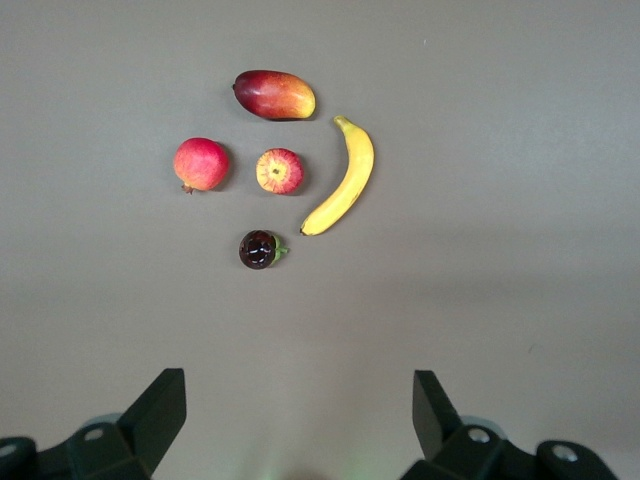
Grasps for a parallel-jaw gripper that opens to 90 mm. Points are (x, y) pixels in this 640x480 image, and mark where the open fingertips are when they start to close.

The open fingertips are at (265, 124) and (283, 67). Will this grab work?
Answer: Yes

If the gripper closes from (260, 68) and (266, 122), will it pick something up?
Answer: Yes

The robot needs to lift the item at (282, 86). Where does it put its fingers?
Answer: [[273, 65], [274, 124]]

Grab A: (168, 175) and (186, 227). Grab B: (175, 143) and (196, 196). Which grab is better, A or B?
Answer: B

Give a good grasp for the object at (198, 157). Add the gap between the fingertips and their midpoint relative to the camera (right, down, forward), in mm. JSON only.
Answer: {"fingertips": [[201, 193], [206, 134]], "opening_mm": 90, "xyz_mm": [-184, -123, 596]}

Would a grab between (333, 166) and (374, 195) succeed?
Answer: Yes

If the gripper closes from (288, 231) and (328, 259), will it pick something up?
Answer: No

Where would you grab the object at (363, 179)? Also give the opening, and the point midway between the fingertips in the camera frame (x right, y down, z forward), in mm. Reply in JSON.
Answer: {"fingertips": [[333, 180], [369, 191]], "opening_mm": 60, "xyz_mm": [45, -93, 613]}

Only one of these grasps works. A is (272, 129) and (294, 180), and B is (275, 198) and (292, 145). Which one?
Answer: B

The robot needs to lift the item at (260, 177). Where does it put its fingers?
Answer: [[277, 200], [286, 142]]

